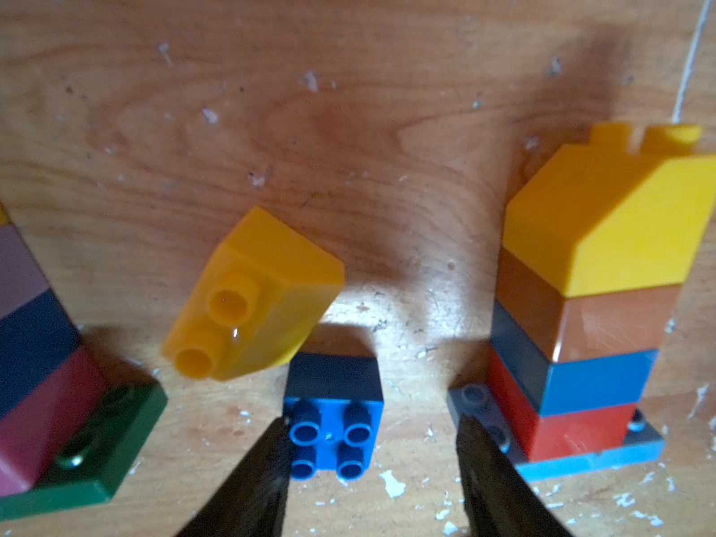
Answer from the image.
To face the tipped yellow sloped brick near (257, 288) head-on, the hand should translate 24 mm to the left and 55 mm up.
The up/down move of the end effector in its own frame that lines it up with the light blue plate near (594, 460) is 12 mm down.
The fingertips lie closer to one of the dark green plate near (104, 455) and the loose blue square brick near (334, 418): the loose blue square brick.
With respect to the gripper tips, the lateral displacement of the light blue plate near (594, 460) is 74 mm to the right.
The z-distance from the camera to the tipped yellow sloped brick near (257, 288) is 63 mm.
